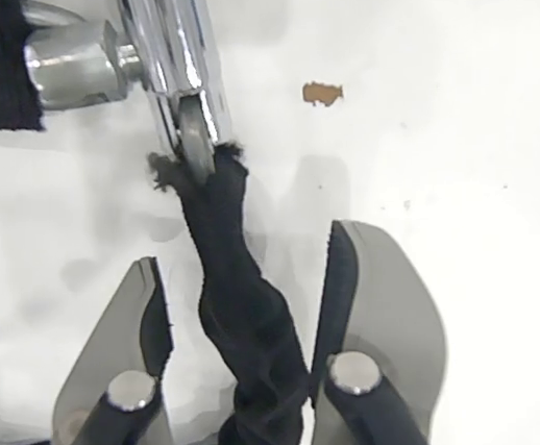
Say the depth of pixel column 439, row 40. -> 13.2 centimetres
What's the depth to the lock at column 163, row 16? -> 10.5 centimetres
From the camera, how far is pixel column 26, row 417? -> 16.6 centimetres
In this picture, how far from the camera is pixel column 172, row 138? -> 11.8 centimetres
So how far away from us is pixel column 270, row 155 in this picture? -> 13.8 centimetres
Which sits further from the lens, pixel column 426, row 382 or pixel column 318, row 39? -> pixel column 318, row 39
